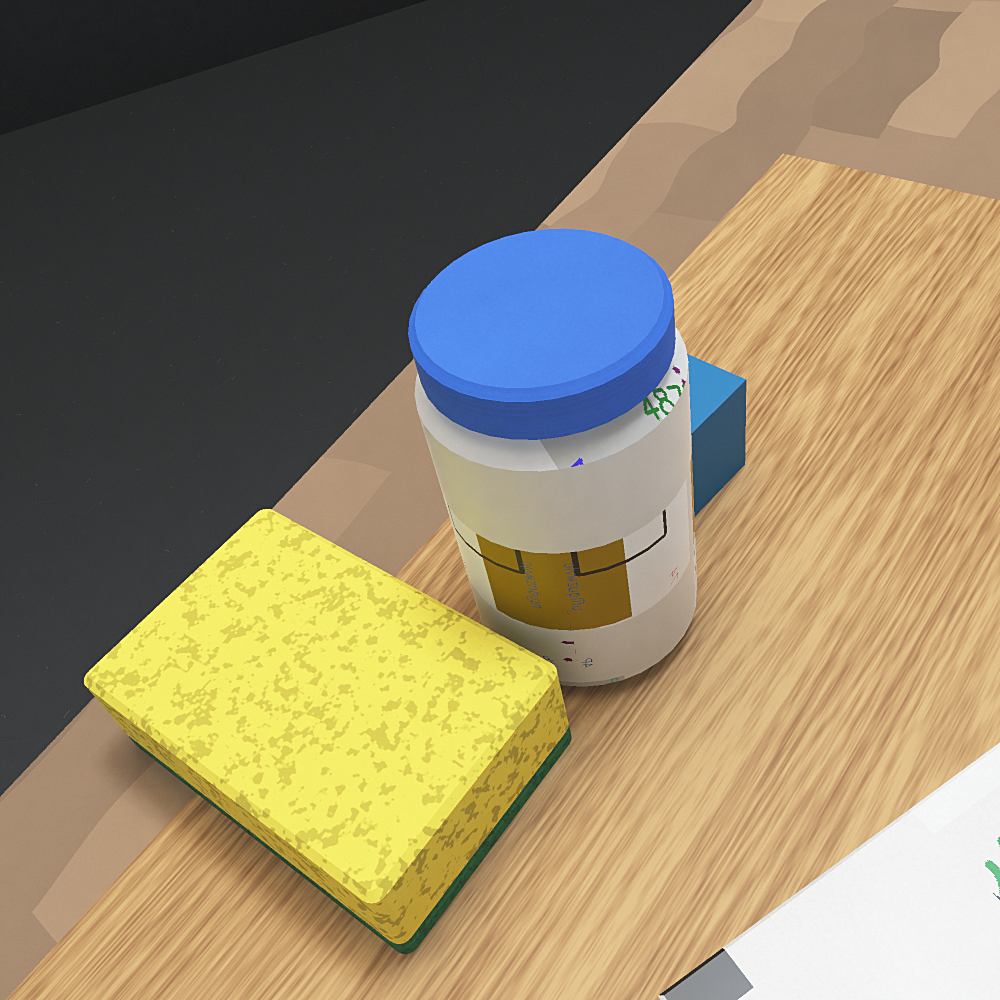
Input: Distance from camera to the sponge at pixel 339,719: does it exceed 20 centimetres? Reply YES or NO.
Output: YES
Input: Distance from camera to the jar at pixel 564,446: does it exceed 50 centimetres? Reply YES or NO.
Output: NO
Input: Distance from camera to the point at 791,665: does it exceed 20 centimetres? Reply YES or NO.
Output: YES
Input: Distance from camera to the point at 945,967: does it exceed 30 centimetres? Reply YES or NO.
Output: NO
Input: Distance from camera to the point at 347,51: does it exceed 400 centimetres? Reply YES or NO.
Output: NO
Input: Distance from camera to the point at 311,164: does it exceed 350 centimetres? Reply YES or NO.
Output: NO
